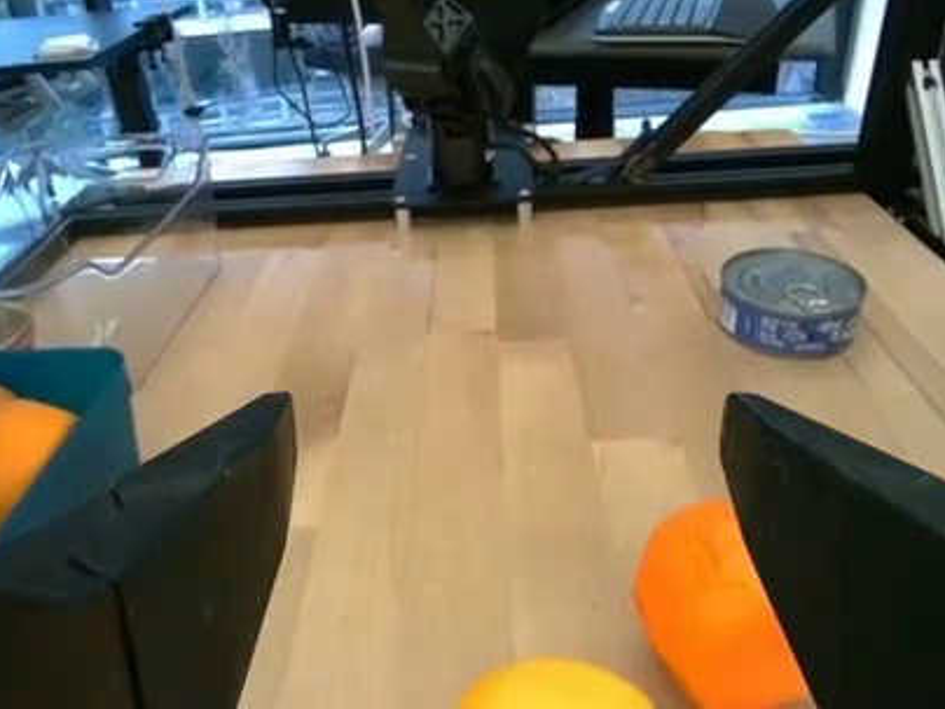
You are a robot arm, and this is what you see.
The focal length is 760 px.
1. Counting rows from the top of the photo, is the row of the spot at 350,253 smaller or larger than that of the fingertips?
smaller
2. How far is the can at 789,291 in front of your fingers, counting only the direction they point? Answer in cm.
approx. 35.5 centimetres
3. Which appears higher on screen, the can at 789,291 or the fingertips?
the can at 789,291
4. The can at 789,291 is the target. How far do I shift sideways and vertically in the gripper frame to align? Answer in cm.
right 21.7 centimetres, down 10.6 centimetres
